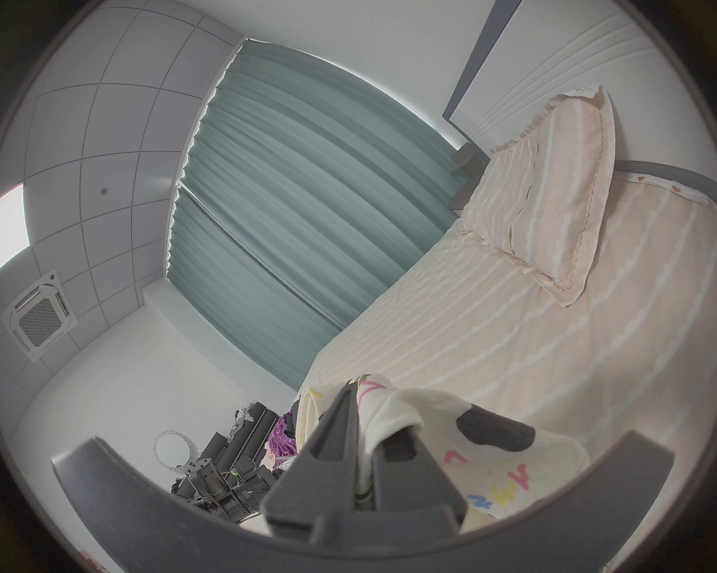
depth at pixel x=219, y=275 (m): 2.0
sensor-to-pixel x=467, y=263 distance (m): 0.6
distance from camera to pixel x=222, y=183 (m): 1.5
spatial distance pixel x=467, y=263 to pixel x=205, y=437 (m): 3.2
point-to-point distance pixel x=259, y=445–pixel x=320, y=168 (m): 3.0
